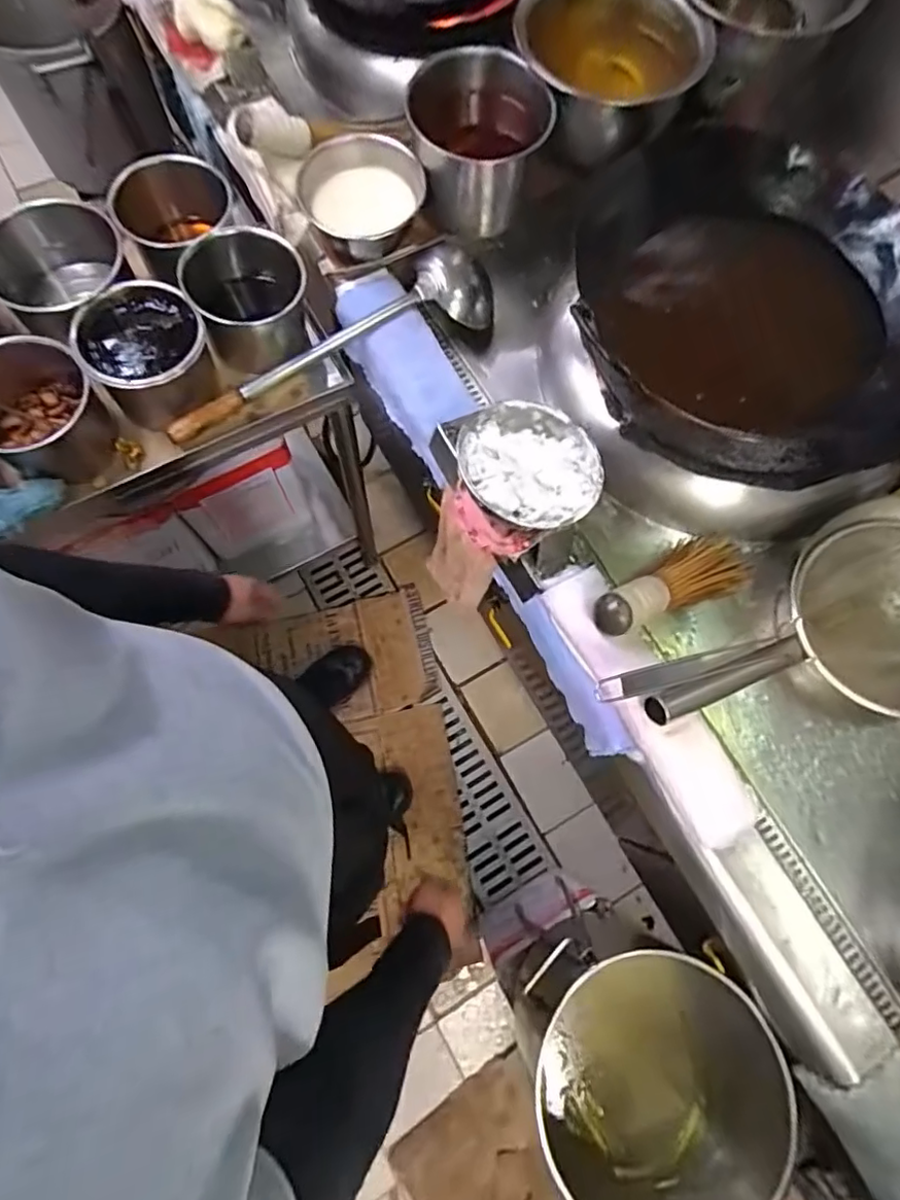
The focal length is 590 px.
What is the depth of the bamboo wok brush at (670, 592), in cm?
72.1
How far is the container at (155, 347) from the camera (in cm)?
77.5
